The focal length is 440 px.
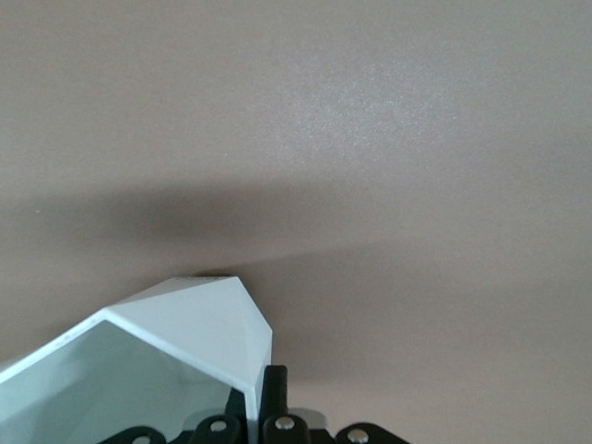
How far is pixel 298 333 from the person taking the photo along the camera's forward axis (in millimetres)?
229

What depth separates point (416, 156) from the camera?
0.217 m

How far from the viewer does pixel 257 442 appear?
0.123 meters

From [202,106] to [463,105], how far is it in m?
0.126

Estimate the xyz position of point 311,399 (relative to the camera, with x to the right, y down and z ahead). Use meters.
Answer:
(0.008, 0.095, 0.234)

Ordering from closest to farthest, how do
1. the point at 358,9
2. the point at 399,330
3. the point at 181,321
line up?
the point at 181,321
the point at 358,9
the point at 399,330

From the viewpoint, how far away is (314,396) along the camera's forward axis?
234 mm

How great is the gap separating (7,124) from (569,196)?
0.279 m

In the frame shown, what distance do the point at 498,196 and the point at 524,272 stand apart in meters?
0.043

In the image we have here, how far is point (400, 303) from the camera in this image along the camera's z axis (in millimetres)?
227

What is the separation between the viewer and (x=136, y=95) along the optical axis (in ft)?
0.689

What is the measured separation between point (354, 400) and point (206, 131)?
16.0 cm

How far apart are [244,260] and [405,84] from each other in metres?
0.116

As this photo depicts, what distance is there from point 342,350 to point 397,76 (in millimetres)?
140

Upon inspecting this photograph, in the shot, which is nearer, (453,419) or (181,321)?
(181,321)

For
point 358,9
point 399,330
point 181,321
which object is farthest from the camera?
point 399,330

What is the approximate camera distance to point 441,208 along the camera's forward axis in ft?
0.725

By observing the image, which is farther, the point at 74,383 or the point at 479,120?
the point at 479,120

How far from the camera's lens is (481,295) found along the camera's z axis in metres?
0.228

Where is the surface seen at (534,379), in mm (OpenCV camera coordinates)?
(128, 85, 235)

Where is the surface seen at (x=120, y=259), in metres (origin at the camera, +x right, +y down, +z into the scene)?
(-0.089, 0.019, 0.221)

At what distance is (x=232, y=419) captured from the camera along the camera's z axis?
11.9cm

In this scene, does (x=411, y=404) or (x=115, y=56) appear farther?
(x=411, y=404)
